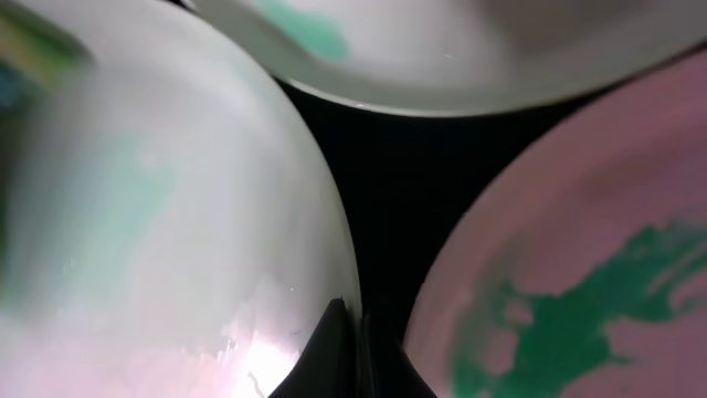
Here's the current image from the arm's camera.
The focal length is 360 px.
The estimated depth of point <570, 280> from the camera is 88 millimeters.
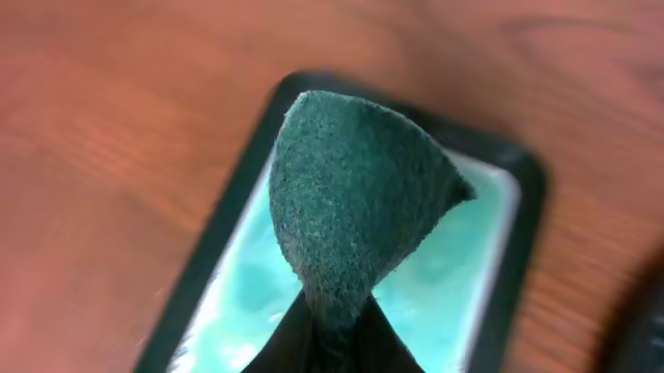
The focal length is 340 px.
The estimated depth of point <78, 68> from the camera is 283 millimeters.
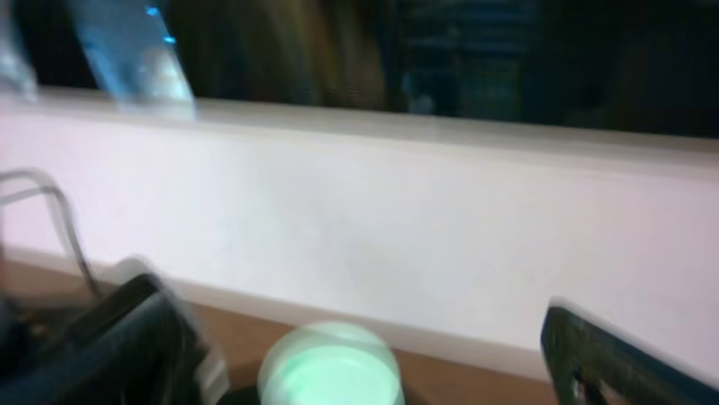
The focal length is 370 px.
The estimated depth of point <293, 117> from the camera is 643 millimeters.
